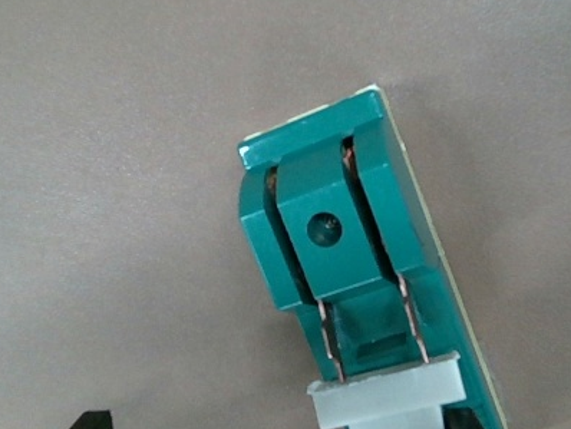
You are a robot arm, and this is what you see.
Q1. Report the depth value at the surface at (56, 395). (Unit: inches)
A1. I'd estimate 8.6 inches.

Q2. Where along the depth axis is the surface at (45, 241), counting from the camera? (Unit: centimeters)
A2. It's 20.7 centimeters away.

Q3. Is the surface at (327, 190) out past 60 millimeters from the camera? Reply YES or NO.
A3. YES

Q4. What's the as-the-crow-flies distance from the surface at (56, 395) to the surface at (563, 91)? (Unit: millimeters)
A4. Best guess: 209 millimeters.

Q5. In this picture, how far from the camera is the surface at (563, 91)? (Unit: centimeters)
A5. Depth: 16.0 centimeters.

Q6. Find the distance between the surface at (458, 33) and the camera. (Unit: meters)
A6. Its depth is about 0.164 meters.

